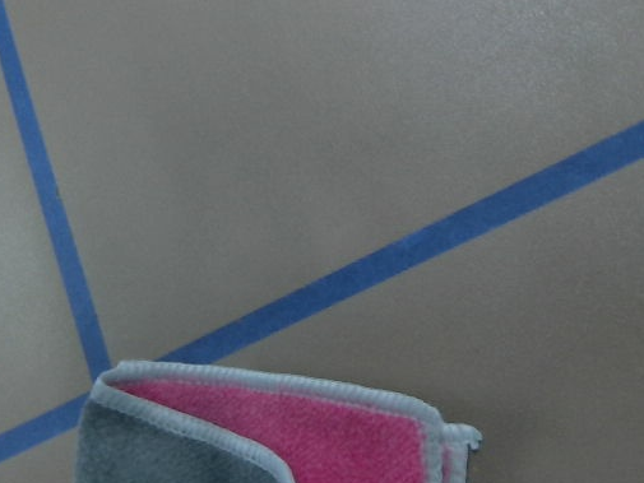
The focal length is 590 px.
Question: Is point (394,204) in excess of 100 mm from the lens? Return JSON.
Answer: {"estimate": true}

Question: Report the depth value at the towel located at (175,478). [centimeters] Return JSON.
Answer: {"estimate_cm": 19.0}

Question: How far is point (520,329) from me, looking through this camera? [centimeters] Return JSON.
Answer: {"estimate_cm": 17.4}

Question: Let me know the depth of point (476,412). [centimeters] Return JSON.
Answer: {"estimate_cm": 17.6}

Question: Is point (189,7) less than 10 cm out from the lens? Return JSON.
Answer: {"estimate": false}

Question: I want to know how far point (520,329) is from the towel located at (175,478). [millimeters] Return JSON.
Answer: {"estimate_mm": 118}

